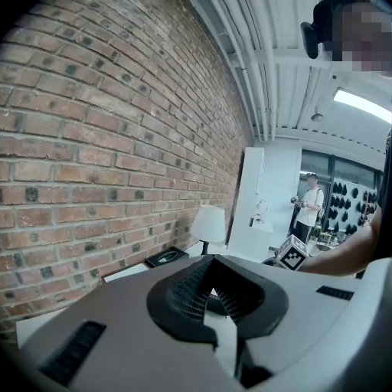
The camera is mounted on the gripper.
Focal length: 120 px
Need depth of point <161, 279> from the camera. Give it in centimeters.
7.0 centimeters

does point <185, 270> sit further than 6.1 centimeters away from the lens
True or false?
true

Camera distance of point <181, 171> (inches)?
25.5 inches

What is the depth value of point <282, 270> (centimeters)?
6.6 centimeters

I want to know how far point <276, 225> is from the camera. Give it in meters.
2.107 meters

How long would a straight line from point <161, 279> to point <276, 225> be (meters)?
2.763 meters

